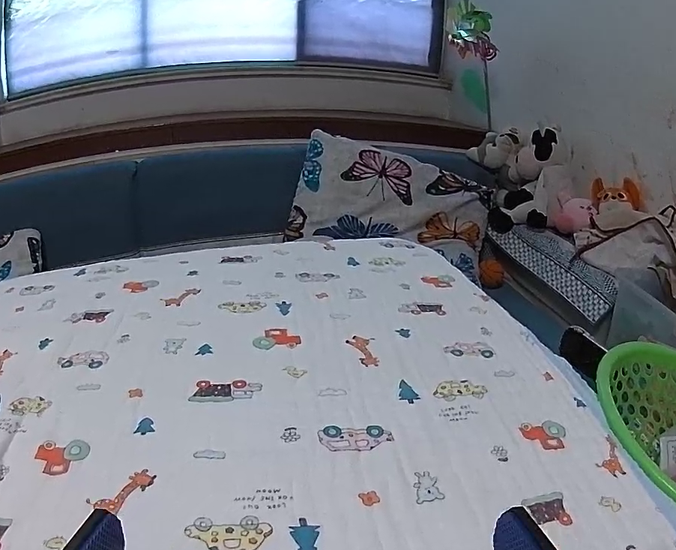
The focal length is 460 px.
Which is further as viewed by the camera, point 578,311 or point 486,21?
point 486,21

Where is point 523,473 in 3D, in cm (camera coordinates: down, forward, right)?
(13.2, 28.6, 13.4)

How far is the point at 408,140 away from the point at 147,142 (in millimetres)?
942

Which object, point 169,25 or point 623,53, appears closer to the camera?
point 623,53

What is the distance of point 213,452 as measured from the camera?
0.289m

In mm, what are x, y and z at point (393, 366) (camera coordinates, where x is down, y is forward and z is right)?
(79, 400, 50)

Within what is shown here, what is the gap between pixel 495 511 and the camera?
0.254 metres

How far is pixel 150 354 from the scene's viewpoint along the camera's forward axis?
39.5 centimetres

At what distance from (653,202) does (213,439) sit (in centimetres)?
127.1

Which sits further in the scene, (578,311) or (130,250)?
(130,250)

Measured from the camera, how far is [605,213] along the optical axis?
1118 millimetres

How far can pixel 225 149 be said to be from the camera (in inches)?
51.24

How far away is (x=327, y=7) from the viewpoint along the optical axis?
74.95 inches

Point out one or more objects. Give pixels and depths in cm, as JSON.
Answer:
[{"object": "printed cloth", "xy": [231, 398], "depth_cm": 34.5}]

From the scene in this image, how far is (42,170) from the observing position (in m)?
1.236

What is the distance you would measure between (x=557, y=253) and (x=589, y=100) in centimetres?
53.8

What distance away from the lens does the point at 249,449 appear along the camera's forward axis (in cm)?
29.3

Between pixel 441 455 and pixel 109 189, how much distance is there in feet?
4.069
